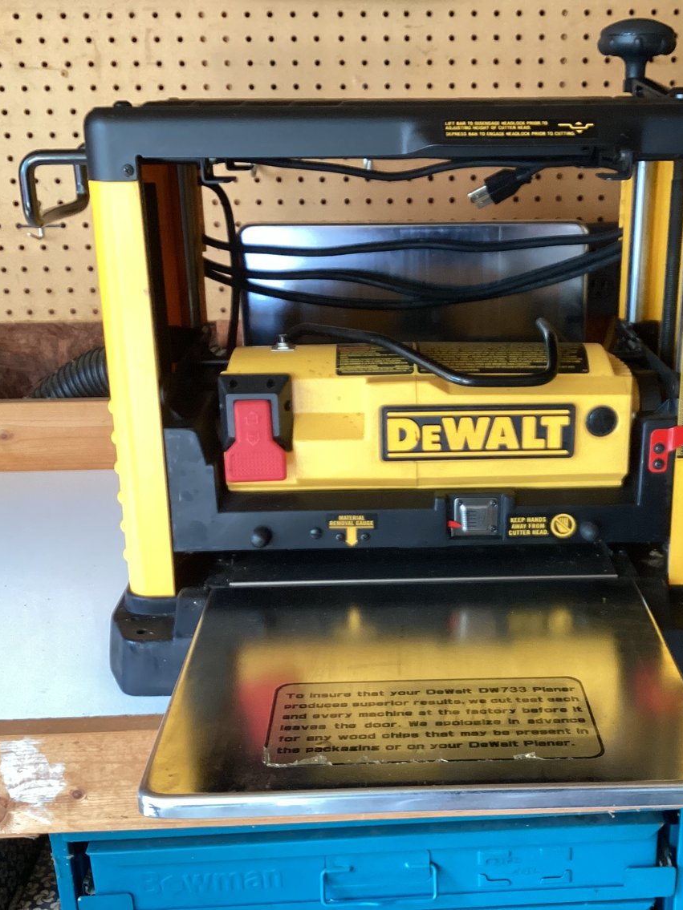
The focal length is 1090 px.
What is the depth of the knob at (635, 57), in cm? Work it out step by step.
Endpoints: (597, 44), (676, 44)
Real size ≈ 6.0 cm
Size in the image = 676 − 597 = 79 px
Depth = focal length × real size ÷ size in the image = 1090 × 6.0 ÷ 79 = 82.8 cm
